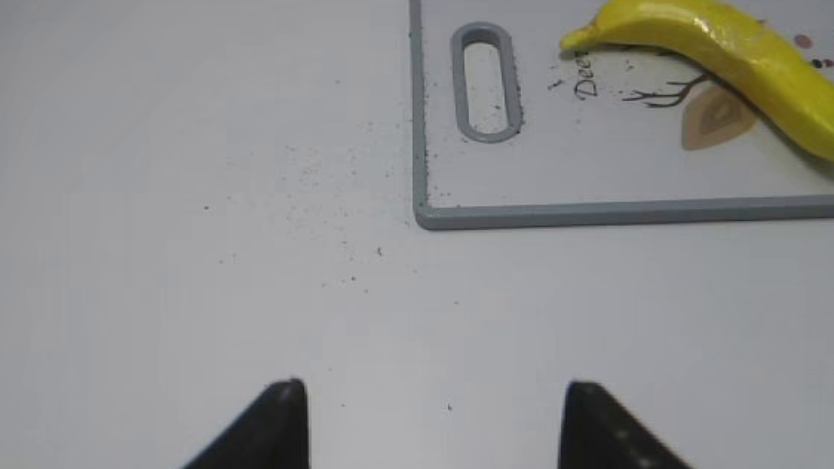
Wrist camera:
- gripper tip distance to the banana @ (692,25): 40 cm
- required lateral move for the cutting board @ (613,134): Right
